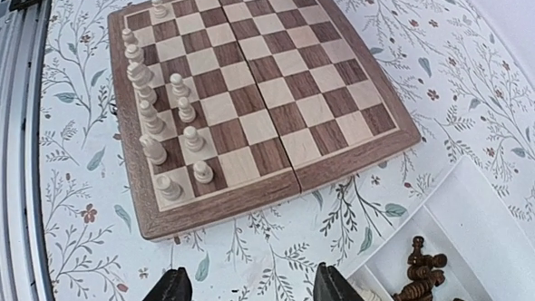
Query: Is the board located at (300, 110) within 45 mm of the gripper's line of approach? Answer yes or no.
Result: No.
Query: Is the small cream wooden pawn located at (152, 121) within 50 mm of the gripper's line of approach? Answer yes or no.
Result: No.
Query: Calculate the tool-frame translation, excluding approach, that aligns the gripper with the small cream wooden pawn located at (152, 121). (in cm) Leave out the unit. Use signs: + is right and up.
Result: [-8.4, -2.5]
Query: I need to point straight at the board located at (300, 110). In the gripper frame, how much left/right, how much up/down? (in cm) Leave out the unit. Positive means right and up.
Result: [5.2, -2.6]
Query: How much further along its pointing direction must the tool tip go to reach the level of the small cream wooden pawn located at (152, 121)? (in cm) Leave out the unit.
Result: 18.2
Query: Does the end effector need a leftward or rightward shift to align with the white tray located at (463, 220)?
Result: right
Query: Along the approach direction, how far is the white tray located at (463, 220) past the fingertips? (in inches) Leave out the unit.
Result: 5.1
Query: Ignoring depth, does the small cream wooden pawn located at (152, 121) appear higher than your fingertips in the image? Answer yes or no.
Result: Yes.
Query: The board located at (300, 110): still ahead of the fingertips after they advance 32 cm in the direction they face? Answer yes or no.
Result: No.
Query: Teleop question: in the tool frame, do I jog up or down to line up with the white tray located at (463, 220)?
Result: down
